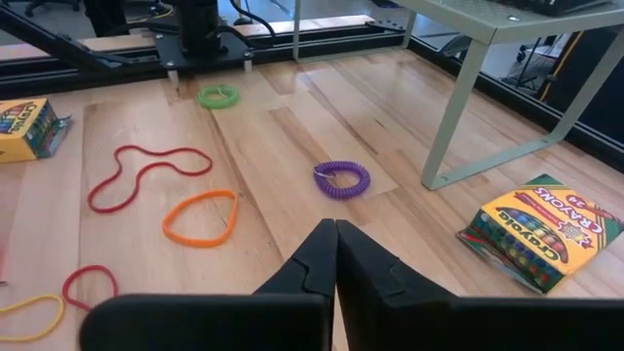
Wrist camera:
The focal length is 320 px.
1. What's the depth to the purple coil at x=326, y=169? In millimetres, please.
316 millimetres.
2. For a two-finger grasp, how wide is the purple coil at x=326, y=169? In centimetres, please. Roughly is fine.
5 centimetres.
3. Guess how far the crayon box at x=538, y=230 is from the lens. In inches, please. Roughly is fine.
10 inches.
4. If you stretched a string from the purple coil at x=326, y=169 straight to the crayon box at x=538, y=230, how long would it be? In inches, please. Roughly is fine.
7 inches.
